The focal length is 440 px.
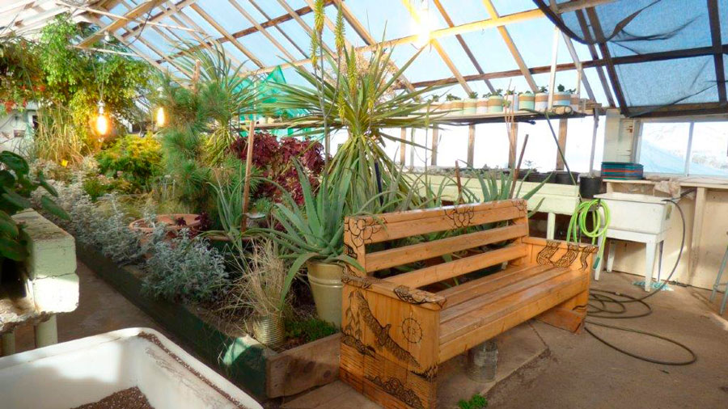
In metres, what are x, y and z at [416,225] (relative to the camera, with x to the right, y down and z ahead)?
(0.26, 0.10, 2.19)

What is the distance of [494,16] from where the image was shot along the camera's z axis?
19.0 ft

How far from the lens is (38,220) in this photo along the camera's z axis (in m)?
1.26

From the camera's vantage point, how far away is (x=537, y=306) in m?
2.34

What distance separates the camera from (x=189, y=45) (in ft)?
12.8

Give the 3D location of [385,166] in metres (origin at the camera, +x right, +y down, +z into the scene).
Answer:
(0.15, -0.26, 3.03)

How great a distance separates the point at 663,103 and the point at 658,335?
8.35ft

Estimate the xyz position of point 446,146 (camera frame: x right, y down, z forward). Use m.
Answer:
(1.45, -1.01, 7.75)

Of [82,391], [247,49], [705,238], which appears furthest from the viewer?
[247,49]

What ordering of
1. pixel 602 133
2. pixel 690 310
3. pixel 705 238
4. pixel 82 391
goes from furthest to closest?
pixel 602 133 → pixel 705 238 → pixel 690 310 → pixel 82 391

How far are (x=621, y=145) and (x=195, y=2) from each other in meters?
8.09

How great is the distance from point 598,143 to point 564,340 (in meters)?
3.58

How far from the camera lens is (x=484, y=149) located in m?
7.04

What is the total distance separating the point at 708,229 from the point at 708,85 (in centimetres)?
136

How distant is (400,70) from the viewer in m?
2.79

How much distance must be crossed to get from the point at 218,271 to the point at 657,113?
4722mm

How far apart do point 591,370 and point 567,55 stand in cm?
464

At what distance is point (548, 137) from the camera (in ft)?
21.2

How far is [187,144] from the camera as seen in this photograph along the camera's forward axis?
359 cm

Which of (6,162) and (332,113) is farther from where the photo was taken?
(332,113)

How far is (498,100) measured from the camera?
5082 mm

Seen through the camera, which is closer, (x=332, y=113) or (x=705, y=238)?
(x=332, y=113)
